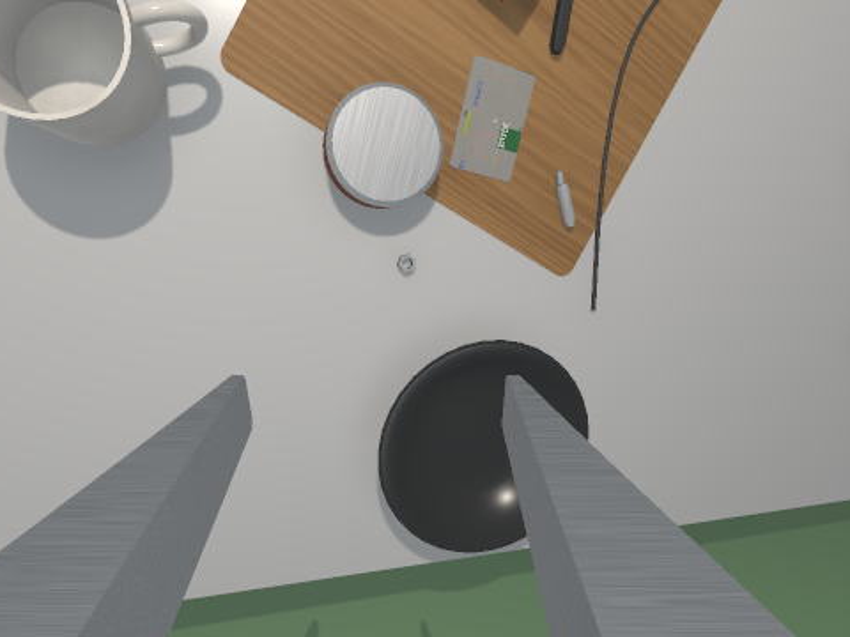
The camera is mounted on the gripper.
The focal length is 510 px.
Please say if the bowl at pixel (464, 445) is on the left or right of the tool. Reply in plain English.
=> To grasp the bowl at pixel (464, 445), the jaws have to slide right.
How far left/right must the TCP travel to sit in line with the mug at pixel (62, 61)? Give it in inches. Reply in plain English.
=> Relative to the jaws, the side-to-side position of the mug at pixel (62, 61) is 8.6 inches left.
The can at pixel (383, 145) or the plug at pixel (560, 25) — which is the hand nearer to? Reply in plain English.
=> In the comparison of the can at pixel (383, 145) and the plug at pixel (560, 25), the gripper's nearest is the can.
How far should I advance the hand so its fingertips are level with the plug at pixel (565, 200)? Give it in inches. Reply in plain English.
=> The approach-axis offset between the TCP and the plug at pixel (565, 200) is 12.4 inches.
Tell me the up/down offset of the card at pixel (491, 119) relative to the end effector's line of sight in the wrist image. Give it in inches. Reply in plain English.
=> From the hand camera's perspective, the card at pixel (491, 119) is offset from the gripper centerline by 1.8 inches up.
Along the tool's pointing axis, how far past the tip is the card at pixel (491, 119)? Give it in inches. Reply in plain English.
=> In the gripper's forward direction, the gap from the tips to the card at pixel (491, 119) measures 12.7 inches.
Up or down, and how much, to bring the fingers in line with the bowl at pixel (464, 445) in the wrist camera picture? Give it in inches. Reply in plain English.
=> For the arm to point straight at the bowl at pixel (464, 445), its up/down shift in the gripper's own frame is 8.5 inches down.
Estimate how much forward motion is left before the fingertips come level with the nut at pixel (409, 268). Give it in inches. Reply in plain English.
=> Depth-wise, along the approach, the nut at pixel (409, 268) lies in front of the fingers by 10.7 inches.
